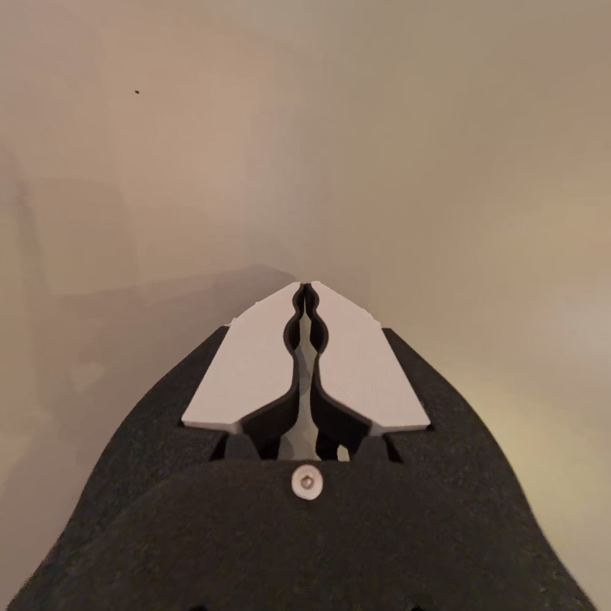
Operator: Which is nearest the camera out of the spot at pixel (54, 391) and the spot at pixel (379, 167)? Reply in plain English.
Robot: The closer one is the spot at pixel (54, 391).
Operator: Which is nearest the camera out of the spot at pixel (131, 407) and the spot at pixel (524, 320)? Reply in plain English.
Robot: The spot at pixel (131, 407) is in front.
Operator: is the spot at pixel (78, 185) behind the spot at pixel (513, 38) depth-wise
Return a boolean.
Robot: False
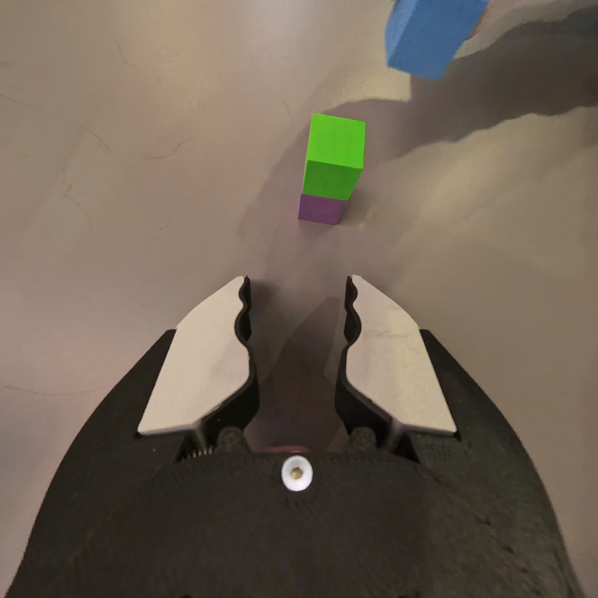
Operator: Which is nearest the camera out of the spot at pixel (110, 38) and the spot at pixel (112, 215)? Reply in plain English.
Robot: The closer one is the spot at pixel (112, 215).
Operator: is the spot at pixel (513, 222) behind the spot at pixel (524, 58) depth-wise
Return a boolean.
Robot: False
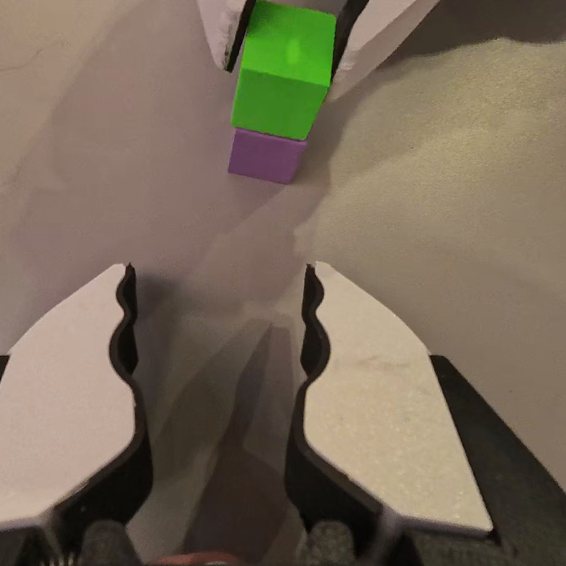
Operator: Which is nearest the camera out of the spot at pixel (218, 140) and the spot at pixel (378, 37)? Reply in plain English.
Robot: The closer one is the spot at pixel (378, 37).
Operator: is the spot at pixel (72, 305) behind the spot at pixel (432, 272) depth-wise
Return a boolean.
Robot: False
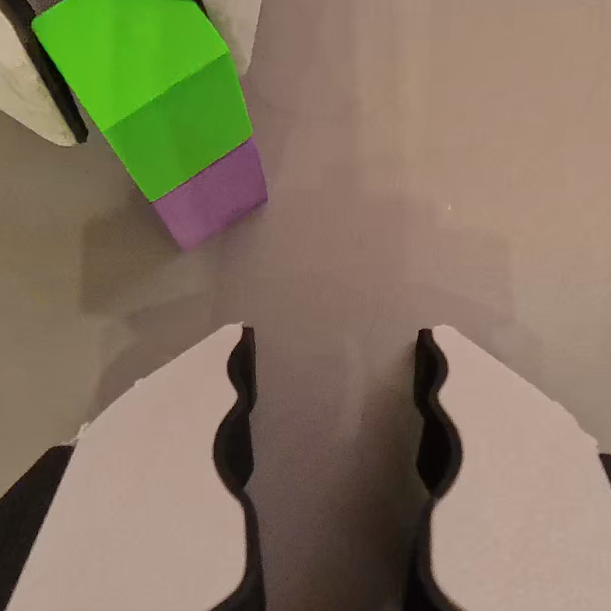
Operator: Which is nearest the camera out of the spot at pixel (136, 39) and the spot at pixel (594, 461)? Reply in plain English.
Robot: The closer one is the spot at pixel (594, 461).
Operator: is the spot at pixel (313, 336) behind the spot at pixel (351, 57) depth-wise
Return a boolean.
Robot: False
